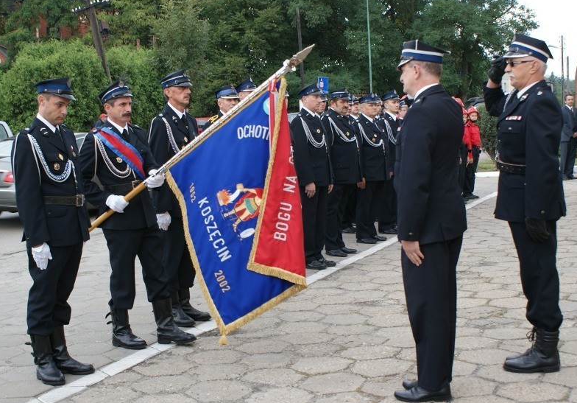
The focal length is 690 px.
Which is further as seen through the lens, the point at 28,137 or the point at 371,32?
the point at 371,32

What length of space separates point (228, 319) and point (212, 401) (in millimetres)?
817

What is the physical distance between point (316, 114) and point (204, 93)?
95.8 feet

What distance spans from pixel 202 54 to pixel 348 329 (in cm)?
3040

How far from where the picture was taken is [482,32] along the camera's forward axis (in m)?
41.6

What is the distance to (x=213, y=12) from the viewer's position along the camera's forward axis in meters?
44.3

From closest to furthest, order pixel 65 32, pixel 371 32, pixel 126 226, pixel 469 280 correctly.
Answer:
pixel 126 226 → pixel 469 280 → pixel 371 32 → pixel 65 32

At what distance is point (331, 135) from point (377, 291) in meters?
3.04

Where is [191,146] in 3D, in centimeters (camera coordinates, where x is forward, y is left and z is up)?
(503, 70, 39)

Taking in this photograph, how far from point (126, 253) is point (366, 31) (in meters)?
40.1

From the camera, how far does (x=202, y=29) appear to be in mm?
33241

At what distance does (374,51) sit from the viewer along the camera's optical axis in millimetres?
42785

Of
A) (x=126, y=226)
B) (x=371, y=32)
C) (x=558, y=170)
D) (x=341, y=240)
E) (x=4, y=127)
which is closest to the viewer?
(x=558, y=170)

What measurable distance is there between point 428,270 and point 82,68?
86.2 feet

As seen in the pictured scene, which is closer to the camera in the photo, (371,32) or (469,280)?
(469,280)

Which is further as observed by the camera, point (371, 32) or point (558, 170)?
point (371, 32)

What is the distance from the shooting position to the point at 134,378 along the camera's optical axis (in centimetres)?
468

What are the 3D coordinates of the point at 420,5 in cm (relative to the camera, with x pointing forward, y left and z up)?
(4681, -891, 1320)

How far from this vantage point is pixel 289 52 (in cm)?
4589

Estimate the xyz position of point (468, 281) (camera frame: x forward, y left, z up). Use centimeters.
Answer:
(698, -181, -81)

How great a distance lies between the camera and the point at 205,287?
4.97 meters

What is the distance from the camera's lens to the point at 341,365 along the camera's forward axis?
476 cm

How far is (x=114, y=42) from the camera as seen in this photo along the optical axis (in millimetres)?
46698
